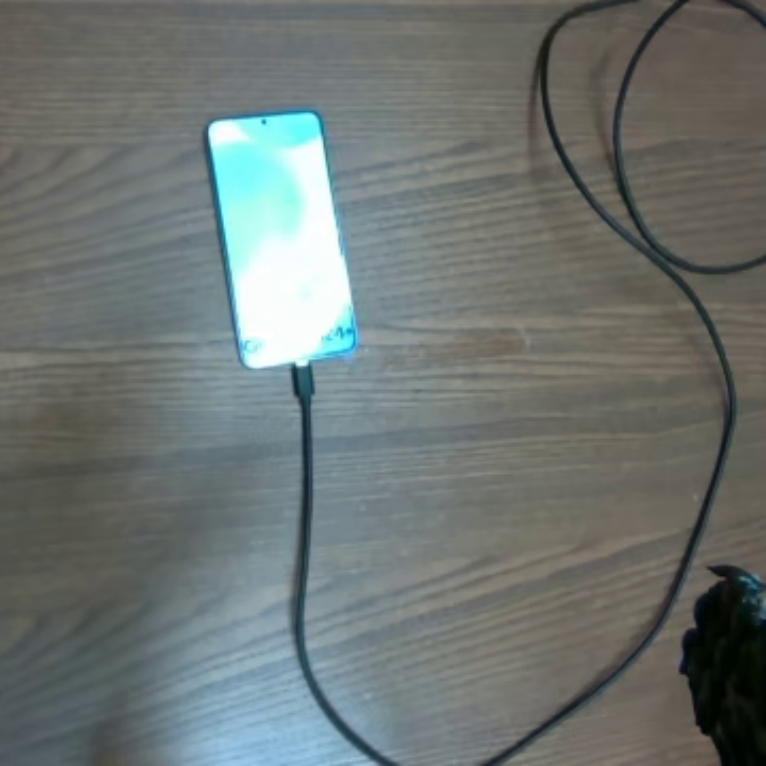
Input: If the left and right halves of the photo were swapped, would the phone end up in the left half?
Output: no
Input: In a list sorted by decreasing x-coordinate, would an object exactly at the image centre come after or before the phone?
Output: before
